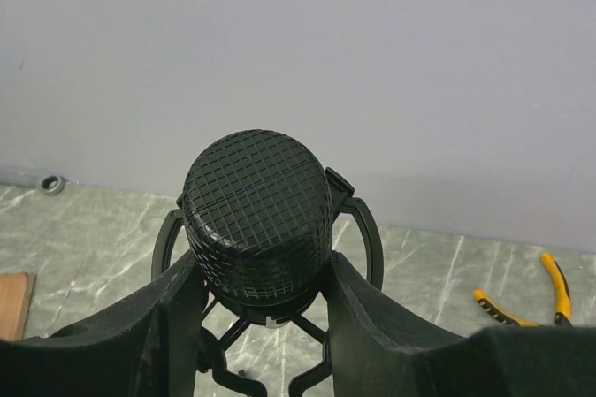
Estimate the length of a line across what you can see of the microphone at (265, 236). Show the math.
Actual size ~ 6.2 cm
Endpoints: (235, 134), (289, 317)
Size in pixels = sqrt((289 - 235)**2 + (317 - 134)**2) = 191 px
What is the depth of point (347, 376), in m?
0.092
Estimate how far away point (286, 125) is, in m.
0.393
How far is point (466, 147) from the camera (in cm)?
36.7
